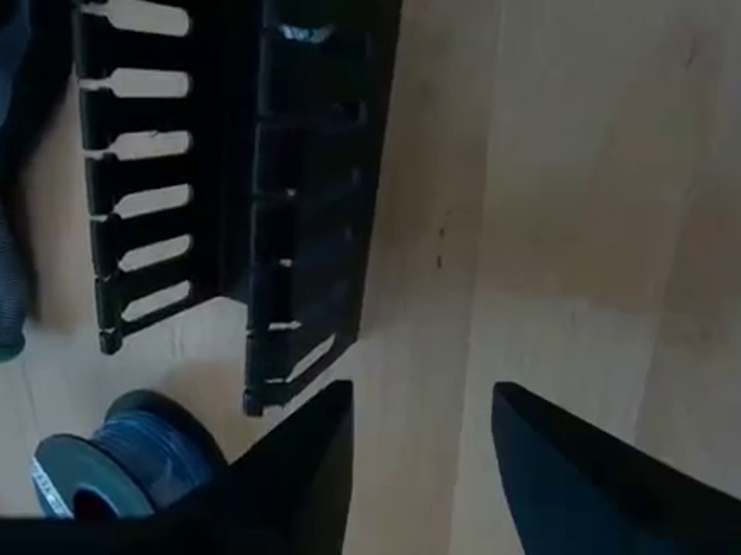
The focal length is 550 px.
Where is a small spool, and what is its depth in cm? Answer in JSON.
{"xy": [115, 474], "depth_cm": 17.9}
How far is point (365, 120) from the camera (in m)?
0.12
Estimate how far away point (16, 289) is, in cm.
20.7
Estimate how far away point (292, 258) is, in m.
0.11
